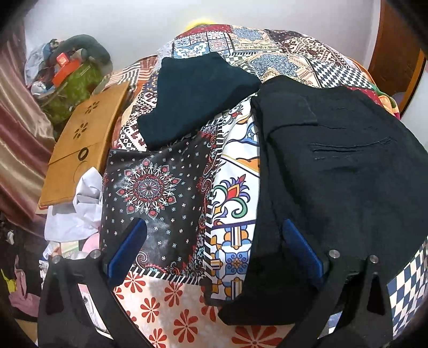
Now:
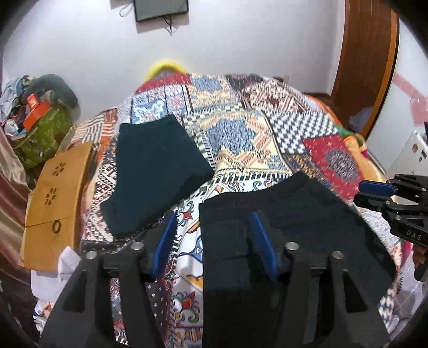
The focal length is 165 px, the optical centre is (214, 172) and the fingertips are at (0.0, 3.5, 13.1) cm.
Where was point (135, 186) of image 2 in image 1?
[177, 101]
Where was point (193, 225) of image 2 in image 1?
[243, 118]
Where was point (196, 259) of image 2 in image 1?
[248, 143]
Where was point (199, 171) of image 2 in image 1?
[247, 82]
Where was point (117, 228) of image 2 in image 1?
[153, 136]
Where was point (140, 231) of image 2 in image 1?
[179, 140]
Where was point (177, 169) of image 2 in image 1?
[224, 83]
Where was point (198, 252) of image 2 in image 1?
[250, 136]
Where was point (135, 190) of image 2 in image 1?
[177, 103]
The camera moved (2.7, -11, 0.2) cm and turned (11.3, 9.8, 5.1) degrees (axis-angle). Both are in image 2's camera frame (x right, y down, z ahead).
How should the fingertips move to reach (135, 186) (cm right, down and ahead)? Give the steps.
Same point in image 1: (177, 101)
Lens distortion: too large to triangulate
Depth by eye ≈ 33.2 cm
Right of the camera ≈ -17.4 cm
Down from the camera ≈ 3.0 cm
From the fingertips = (right, down, depth) - fingertips = (-17.4, 3.0, 33.2) - (0.0, 3.5, 13.1) = (-17.4, -0.5, 20.1) cm
Would closing now pinch that exact spot? no
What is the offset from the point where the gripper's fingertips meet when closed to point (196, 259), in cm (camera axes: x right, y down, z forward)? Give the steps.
Same point in image 1: (248, 143)
Lens distortion: too large to triangulate
Depth by eye ≈ 18.7 cm
Right of the camera ≈ -2.2 cm
Down from the camera ≈ 11.0 cm
From the fingertips = (right, down, depth) - fingertips = (-2.2, 11.0, 18.7) - (0.0, 3.5, 13.1) = (-2.2, 7.5, 5.6) cm
Would closing now pinch that exact spot? no
